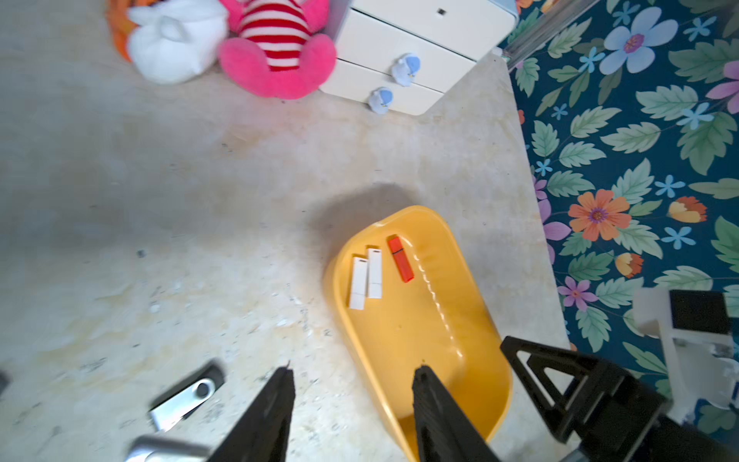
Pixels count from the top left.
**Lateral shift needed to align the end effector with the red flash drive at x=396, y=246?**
4.8cm to the right.

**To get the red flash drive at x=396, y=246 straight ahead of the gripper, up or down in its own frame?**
Go down.

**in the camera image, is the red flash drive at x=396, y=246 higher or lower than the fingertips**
In the camera image, the red flash drive at x=396, y=246 appears higher than the fingertips.

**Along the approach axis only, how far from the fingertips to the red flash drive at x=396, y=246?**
Around 22.7cm to go.

